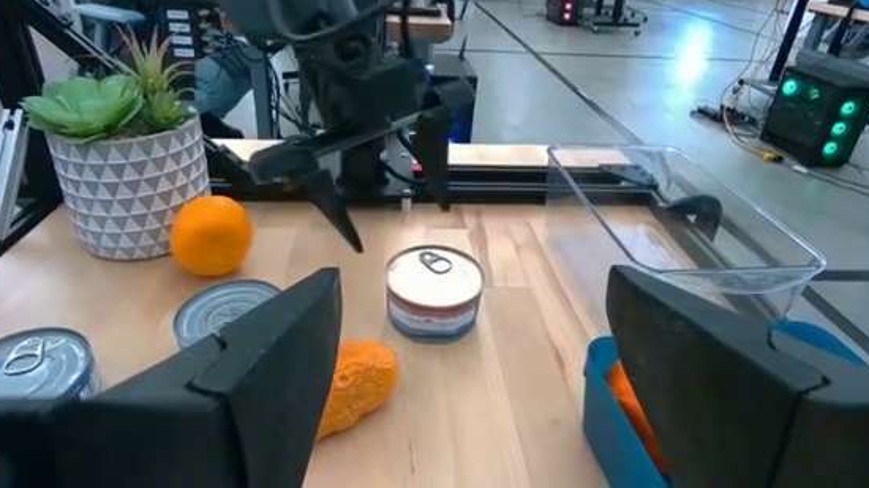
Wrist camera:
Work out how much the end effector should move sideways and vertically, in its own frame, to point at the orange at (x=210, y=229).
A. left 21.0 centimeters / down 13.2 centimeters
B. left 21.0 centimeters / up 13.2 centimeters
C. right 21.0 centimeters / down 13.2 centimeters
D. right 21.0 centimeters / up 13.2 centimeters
A
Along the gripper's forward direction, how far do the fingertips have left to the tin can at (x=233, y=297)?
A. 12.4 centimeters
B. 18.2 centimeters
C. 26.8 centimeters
C
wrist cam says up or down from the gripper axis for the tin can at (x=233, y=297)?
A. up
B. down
B
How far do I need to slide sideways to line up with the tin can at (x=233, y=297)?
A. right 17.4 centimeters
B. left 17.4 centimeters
B
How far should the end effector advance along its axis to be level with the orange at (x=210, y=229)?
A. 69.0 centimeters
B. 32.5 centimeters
B
